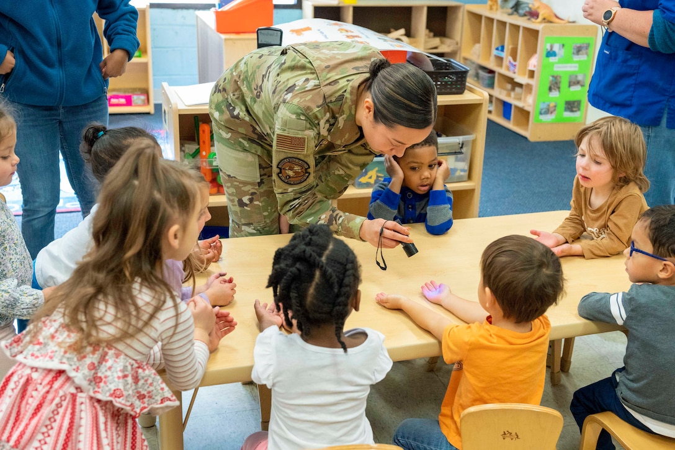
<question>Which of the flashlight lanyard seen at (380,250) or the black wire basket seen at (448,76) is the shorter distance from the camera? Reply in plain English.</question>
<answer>Comparing how far the flashlight lanyard seen at (380,250) and the black wire basket seen at (448,76) are from the camera, the nearer is the flashlight lanyard.</answer>
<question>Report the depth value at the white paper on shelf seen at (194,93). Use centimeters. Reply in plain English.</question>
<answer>Measured from the camera, the white paper on shelf seen at (194,93) is 426.6 cm away.</answer>
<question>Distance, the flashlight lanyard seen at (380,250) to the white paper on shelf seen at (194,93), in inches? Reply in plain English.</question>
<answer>A straight line from the flashlight lanyard seen at (380,250) to the white paper on shelf seen at (194,93) would be 53.2 in long.</answer>
